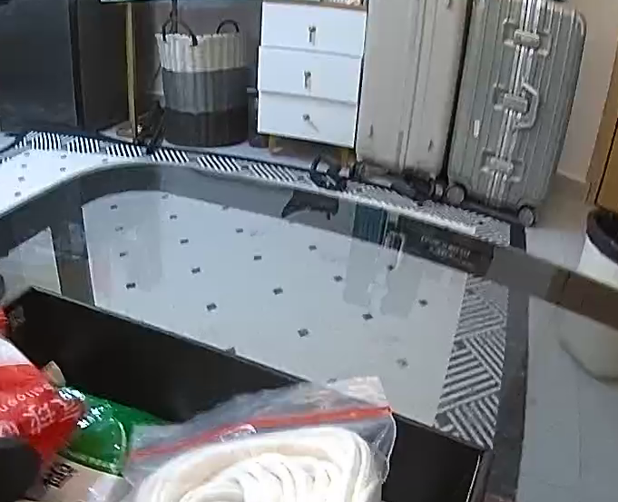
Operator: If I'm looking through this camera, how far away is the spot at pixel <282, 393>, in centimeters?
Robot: 15.6 cm
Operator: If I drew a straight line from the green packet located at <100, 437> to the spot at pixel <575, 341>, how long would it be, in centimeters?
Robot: 32.8 cm
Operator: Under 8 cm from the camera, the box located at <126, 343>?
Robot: No
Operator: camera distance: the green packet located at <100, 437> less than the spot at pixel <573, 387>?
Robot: Yes
